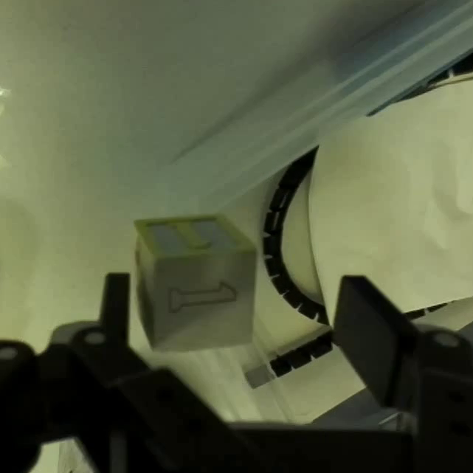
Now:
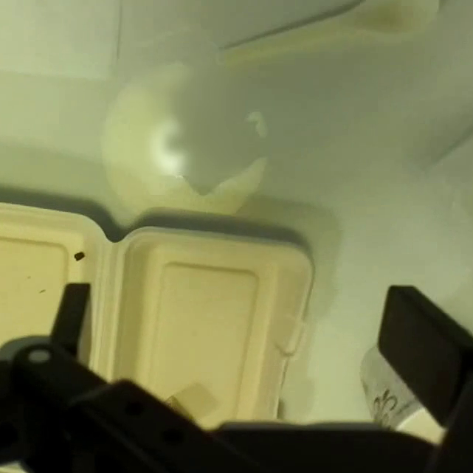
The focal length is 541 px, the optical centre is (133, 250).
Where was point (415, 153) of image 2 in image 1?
[145, 139]
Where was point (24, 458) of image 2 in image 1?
on the gripper
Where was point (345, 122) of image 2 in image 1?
[48, 76]
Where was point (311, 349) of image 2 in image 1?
out of view
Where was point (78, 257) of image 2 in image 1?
out of view
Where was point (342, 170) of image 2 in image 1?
[43, 150]
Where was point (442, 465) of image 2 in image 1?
on the gripper
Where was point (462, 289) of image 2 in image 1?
hidden
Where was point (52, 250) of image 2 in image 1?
out of view
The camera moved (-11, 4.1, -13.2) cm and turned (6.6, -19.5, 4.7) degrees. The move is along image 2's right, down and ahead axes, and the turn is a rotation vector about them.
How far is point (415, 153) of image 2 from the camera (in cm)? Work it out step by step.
Same point in image 1: (145, 139)
Lens distortion: small
Without the rotation = (145, 139) rotated by (-6.6, 19.5, -4.7) degrees = (329, 190)
Parallax in x = 329 − 415 = -86 px
Pixels from centre = 329 − 133 = 196 px
Depth = (focal length × move right − pixels from centre × move ahead) / parallax = (541 × (-11) − 196 × (-13.2)) / (-86) = (-5951 − (-2587.2)) / (-86) = -3363.8 / (-86) = 39.1 cm
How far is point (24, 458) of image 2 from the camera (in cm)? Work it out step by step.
Same point in image 1: it moves with the camera, so can't triangulate
Depth by eye ≈ 11.6 cm
